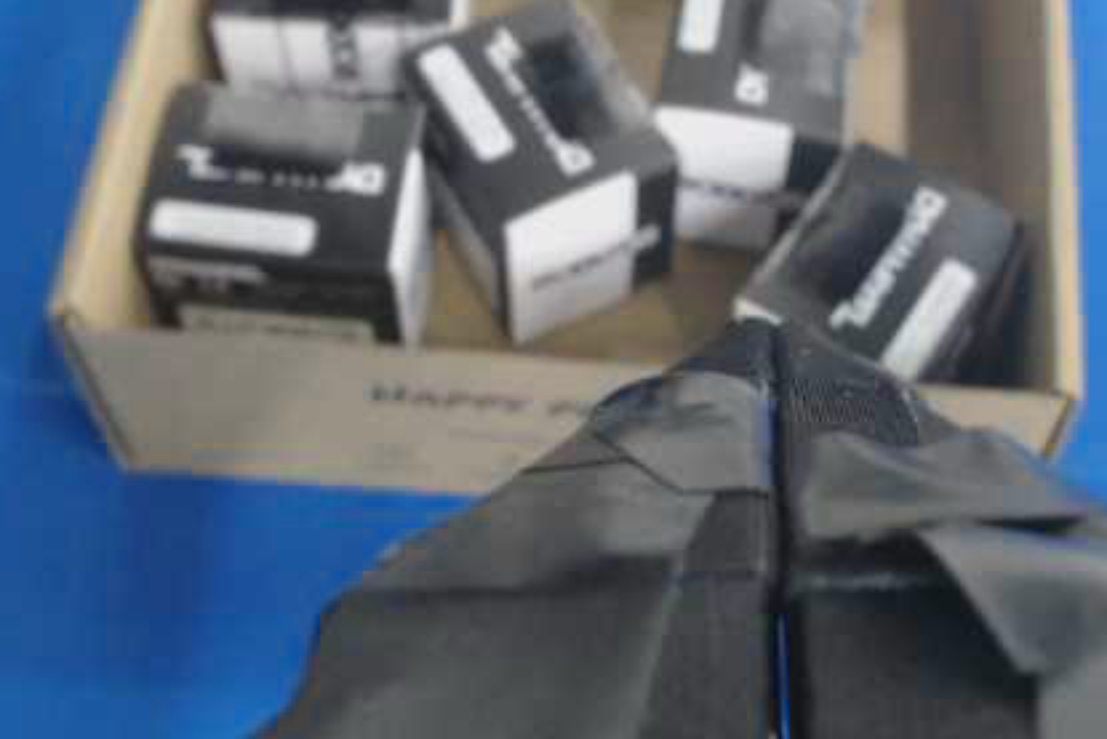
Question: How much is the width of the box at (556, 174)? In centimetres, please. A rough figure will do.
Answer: 6 cm

